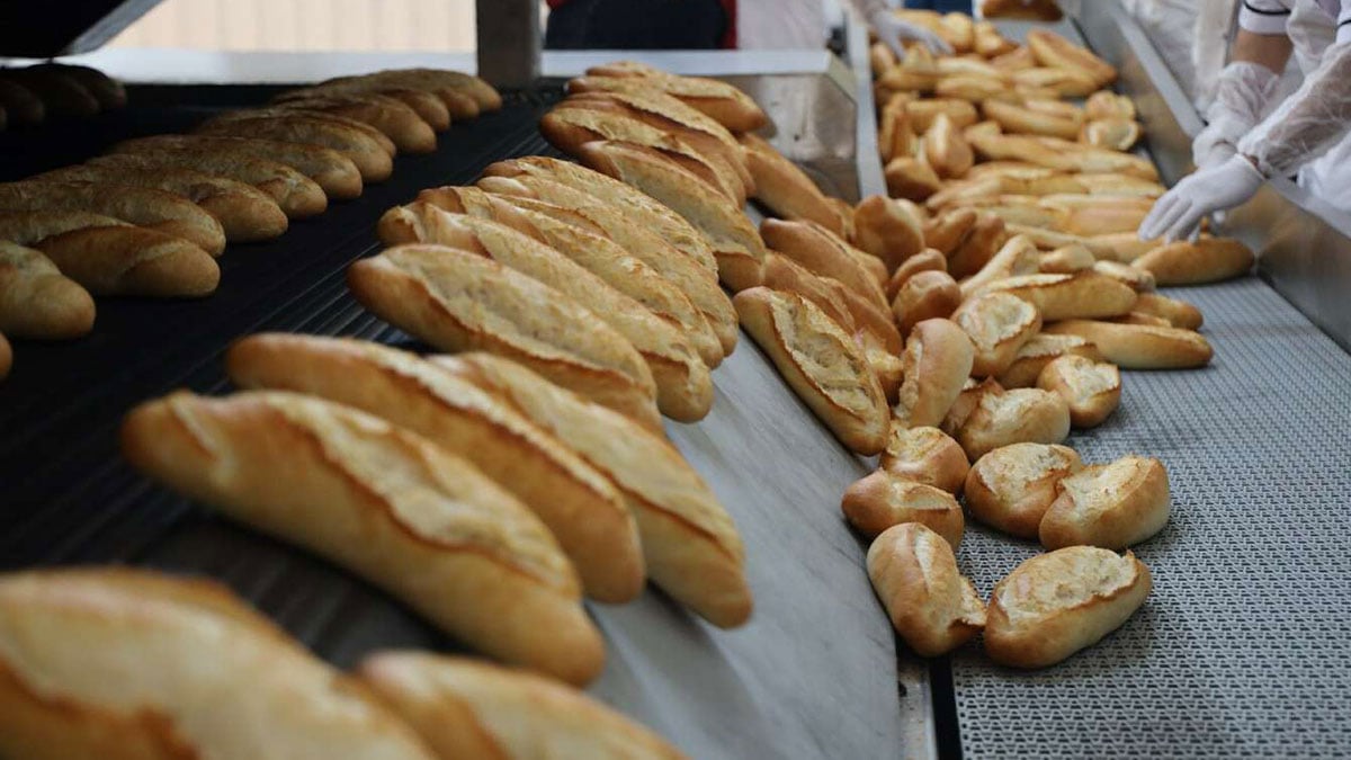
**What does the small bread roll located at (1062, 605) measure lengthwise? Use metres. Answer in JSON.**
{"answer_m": 0.14}

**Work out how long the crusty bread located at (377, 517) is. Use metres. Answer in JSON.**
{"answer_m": 0.29}

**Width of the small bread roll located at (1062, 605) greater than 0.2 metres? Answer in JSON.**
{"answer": false}

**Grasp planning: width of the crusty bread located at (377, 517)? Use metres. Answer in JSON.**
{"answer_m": 0.08}

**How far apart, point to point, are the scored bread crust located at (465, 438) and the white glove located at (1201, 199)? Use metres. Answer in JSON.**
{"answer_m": 1.61}

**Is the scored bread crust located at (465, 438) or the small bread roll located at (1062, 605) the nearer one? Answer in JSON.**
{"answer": "scored bread crust"}

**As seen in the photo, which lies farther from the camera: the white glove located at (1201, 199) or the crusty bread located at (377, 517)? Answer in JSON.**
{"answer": "white glove"}

